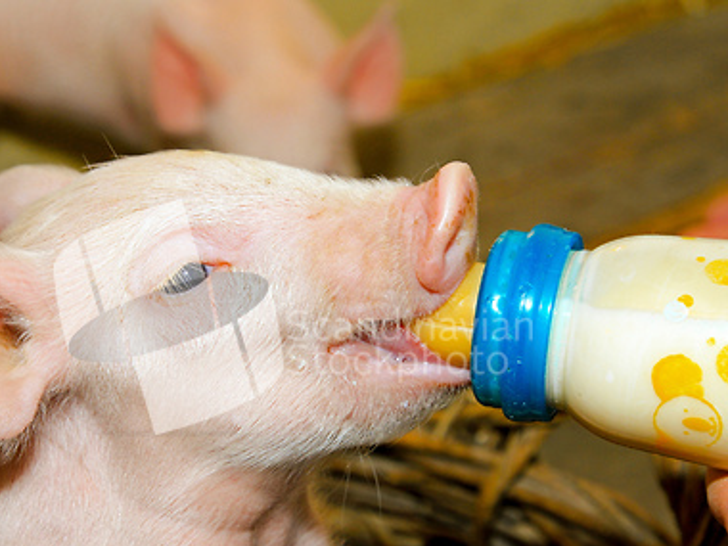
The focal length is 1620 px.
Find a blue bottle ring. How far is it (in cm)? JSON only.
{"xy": [518, 320], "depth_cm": 35.3}
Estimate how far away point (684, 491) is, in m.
0.490
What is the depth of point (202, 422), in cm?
38.7
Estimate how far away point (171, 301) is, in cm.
37.9
